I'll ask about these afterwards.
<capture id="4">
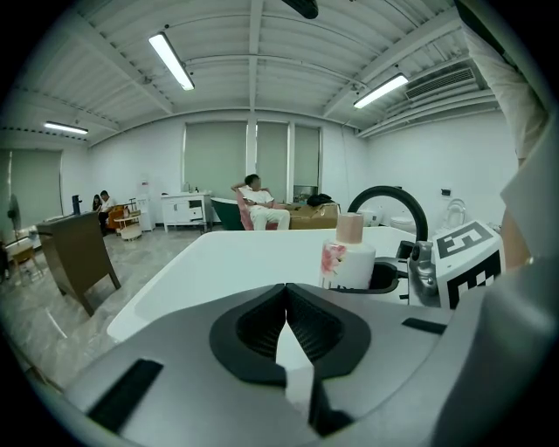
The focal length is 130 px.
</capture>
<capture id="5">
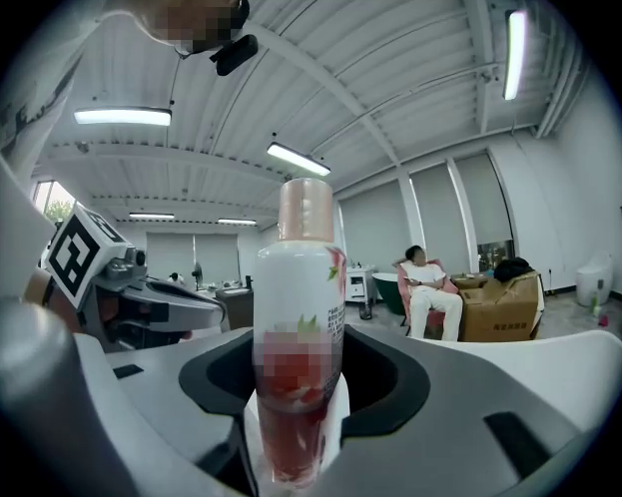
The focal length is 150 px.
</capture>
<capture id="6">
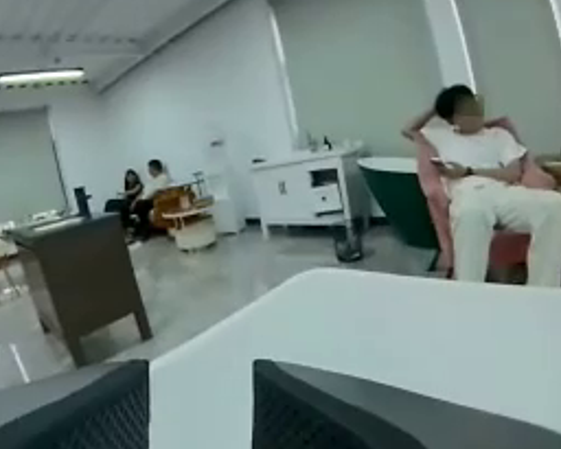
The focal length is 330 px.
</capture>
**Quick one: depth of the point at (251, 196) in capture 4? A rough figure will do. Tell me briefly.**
Estimated at 200 cm.

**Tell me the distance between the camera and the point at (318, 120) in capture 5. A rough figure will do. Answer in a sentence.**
That's 168 cm.

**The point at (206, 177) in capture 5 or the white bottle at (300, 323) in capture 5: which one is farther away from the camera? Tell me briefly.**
Probably the point at (206, 177) in capture 5.

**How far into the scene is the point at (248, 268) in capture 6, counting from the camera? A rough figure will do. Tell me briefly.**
269 cm.

